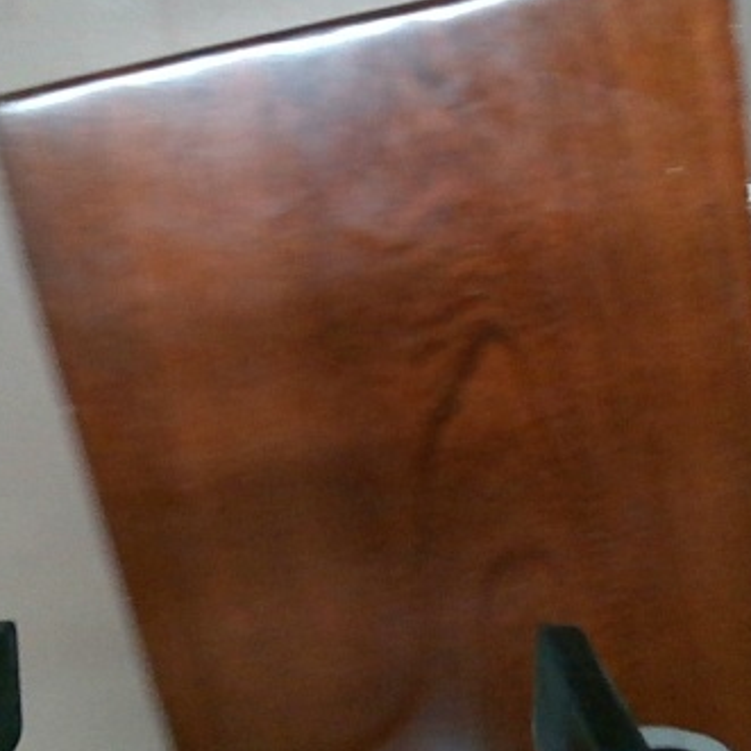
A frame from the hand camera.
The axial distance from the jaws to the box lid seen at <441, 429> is 16.0 cm.
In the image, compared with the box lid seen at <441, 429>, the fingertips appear lower.
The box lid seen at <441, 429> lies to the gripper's right.
